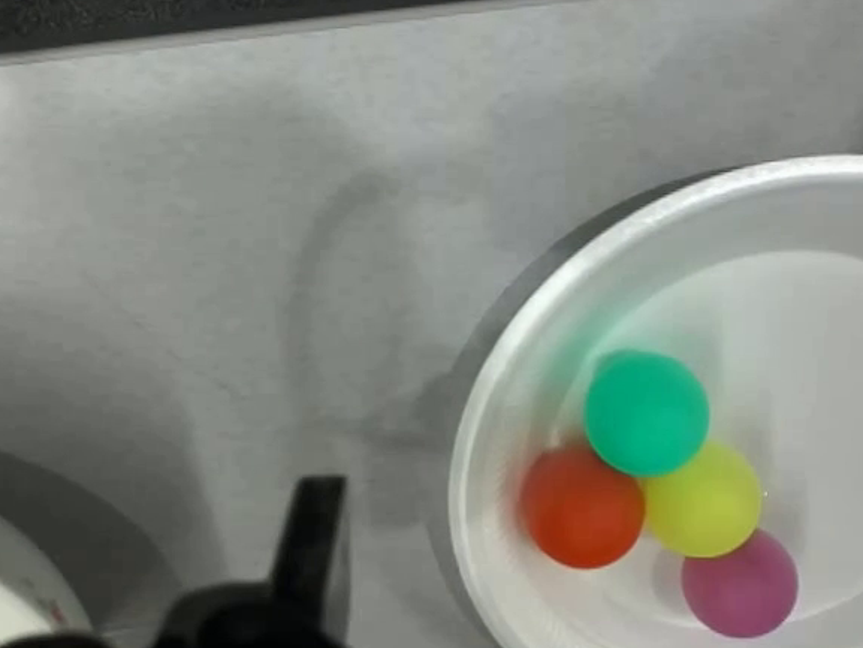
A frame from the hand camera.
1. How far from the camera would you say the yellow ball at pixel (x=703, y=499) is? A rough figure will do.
about 36 cm
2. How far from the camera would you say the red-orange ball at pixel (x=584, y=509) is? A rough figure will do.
about 35 cm
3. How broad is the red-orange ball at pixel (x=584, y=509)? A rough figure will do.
about 4 cm
